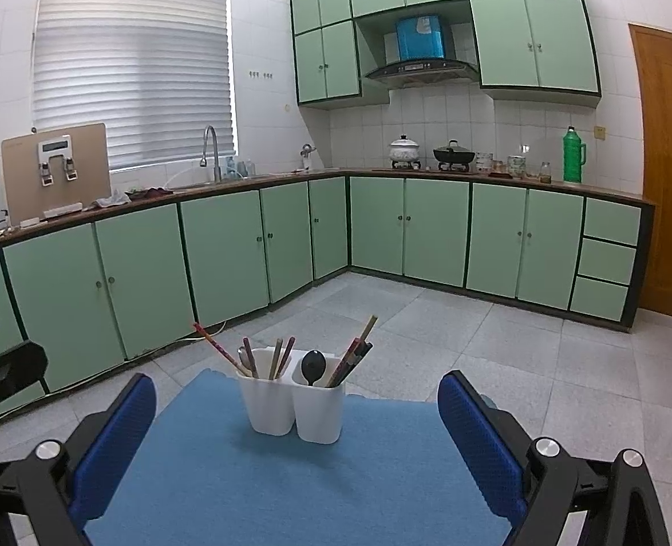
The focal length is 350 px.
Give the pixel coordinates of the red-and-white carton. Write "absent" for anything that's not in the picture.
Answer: absent
